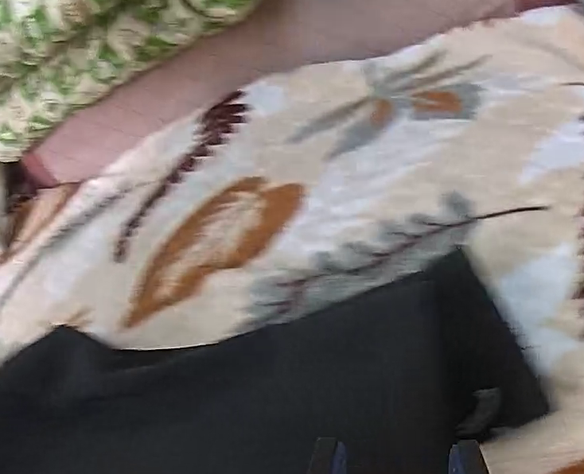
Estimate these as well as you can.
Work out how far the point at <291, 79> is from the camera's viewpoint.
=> approximately 19.3 in
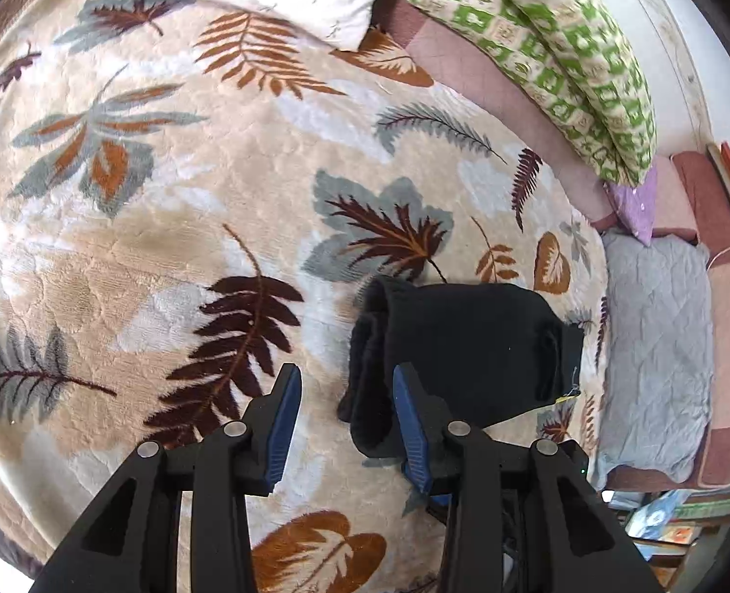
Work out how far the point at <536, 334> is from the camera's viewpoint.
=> approximately 12.7 in
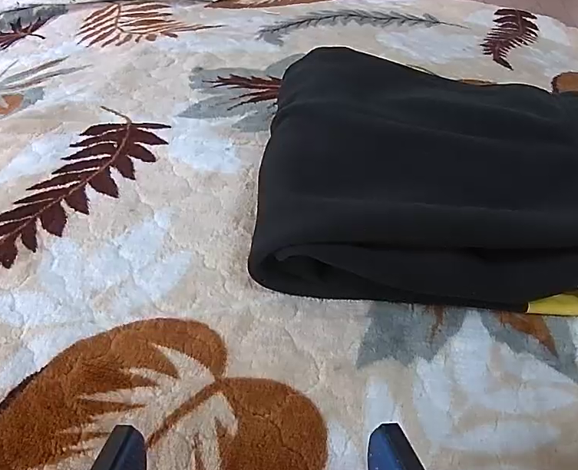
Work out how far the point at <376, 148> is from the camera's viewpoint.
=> approximately 8.4 in
